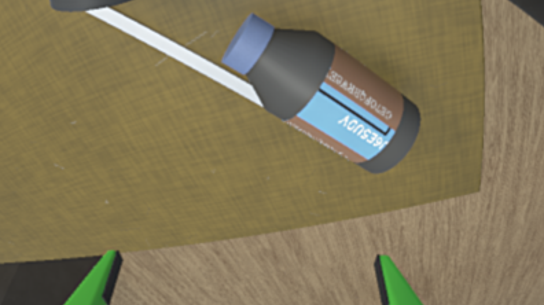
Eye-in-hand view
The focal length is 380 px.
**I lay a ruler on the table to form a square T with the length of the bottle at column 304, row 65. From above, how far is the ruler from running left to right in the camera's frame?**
60 degrees

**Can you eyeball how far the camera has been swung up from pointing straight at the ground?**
41 degrees

